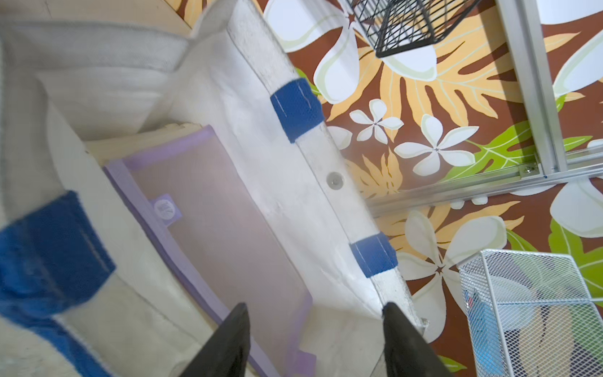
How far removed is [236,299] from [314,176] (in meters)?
0.121

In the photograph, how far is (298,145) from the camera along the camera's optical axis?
0.205 m

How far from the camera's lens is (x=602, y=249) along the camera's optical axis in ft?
1.015

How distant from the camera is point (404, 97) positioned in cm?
39.1

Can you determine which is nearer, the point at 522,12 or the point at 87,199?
the point at 87,199

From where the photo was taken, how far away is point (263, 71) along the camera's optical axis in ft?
0.613

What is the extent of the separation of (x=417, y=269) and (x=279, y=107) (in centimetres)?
43.6

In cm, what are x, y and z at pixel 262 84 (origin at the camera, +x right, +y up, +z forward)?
(-3.0, 7.7, 19.3)

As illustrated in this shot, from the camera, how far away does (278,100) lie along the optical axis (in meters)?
0.193

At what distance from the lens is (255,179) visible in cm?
25.0

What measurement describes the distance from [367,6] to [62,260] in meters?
0.375

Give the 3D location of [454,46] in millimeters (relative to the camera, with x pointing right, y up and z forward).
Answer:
(210, 180, 312)

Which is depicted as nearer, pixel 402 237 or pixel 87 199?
pixel 87 199

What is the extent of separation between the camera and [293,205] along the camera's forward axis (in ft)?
0.789

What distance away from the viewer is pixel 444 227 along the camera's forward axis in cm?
49.0

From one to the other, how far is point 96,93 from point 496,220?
558mm

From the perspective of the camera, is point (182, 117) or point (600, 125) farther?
point (600, 125)
